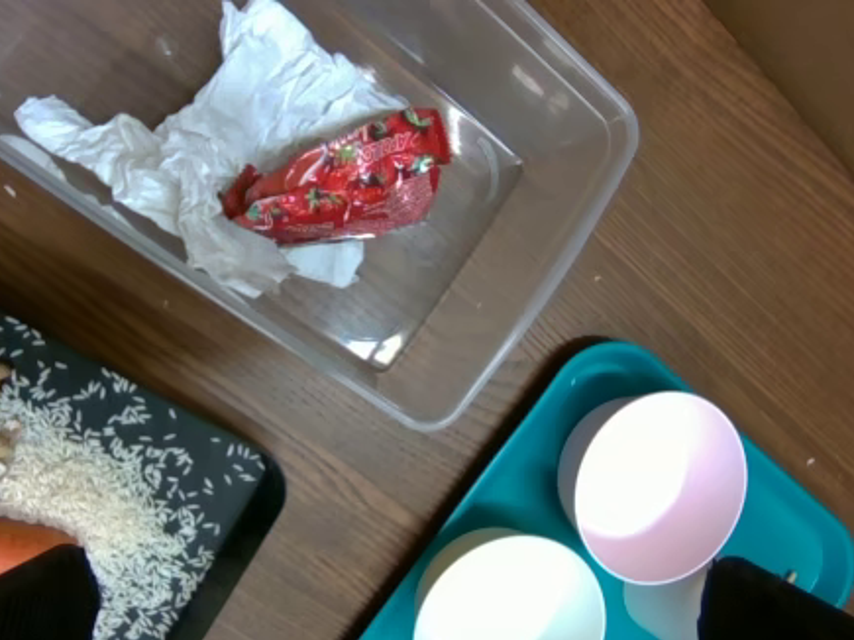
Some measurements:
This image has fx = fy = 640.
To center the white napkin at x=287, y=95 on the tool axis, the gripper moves 5.9 cm left and 4.8 cm up.
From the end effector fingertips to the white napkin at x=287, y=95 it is 29.3 cm.
